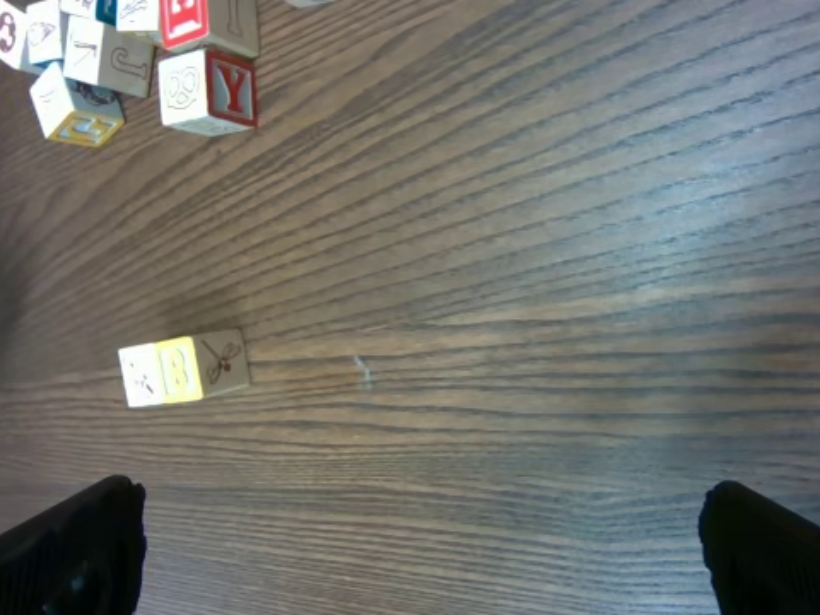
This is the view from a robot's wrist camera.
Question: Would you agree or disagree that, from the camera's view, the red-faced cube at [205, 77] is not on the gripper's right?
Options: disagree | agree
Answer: agree

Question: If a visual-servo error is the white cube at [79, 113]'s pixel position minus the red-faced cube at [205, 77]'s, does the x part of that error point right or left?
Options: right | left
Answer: left

